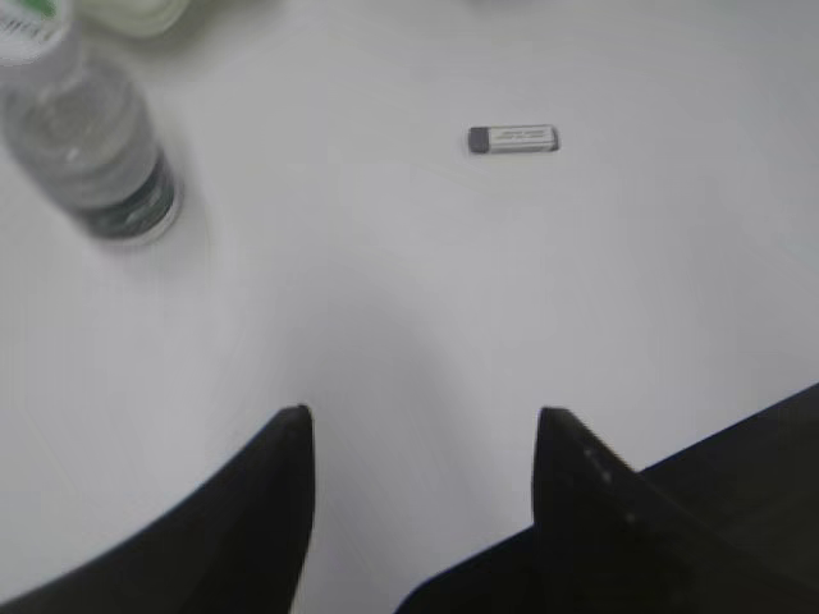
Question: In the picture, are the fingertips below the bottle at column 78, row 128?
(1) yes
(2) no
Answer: 1

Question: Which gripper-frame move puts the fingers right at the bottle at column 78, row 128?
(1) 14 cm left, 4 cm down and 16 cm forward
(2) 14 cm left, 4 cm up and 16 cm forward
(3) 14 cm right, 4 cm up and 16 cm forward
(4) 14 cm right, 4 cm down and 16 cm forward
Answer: 2

